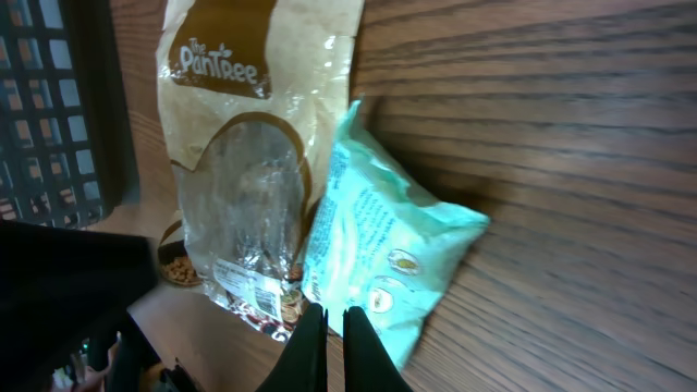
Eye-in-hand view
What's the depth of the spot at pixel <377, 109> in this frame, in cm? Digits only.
16.2
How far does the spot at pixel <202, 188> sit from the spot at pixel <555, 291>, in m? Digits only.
0.193
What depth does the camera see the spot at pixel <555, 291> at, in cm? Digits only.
12.7
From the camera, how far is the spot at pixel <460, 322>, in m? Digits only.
0.159
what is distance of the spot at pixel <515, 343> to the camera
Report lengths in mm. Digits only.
143
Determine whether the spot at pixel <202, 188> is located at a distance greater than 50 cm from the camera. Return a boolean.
False
